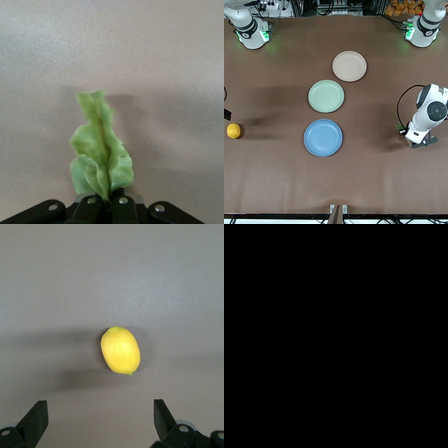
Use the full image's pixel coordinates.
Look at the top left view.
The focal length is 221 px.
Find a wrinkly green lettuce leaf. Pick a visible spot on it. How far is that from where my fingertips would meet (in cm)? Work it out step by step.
Where the fingertips would meet: at (112, 191), depth ~ 16.4 cm
Wrinkly green lettuce leaf: at (97, 150), depth ~ 14.1 cm
Forward = object depth - fingertip depth = 14.1 - 16.4 = -2.3 cm
Right of the fingertips ~ -0.8 cm
Down from the fingertips ~ -3.5 cm
Straight-line distance = sqrt(forward**2 + right**2 + down**2) = sqrt((-2.3)**2 + (-0.8)**2 + (-3.5)**2) = 4.3 cm
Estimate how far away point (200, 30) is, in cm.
16.5
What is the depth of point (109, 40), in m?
0.17
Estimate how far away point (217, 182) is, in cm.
18.2
